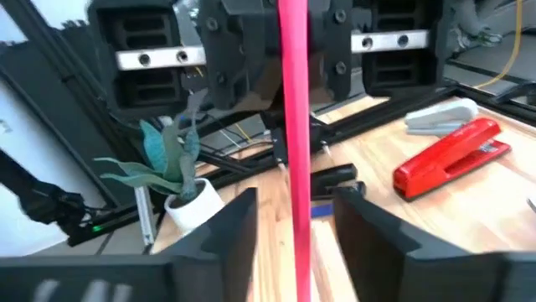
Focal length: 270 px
Question: Are my fingertips within 75 cm of the potted plant at (x=172, y=169)? Yes or no?
Answer: Yes

Question: How far off is the pink stick at (x=293, y=126) from the fingertips in each gripper direction? Report lengths in centimeters.
Answer: Left by 0.4 cm, up by 3.2 cm, back by 0.9 cm

Question: you're the gripper. is the red stapler at (x=452, y=158) less than 50 cm from your fingertips? Yes or no?
Answer: Yes

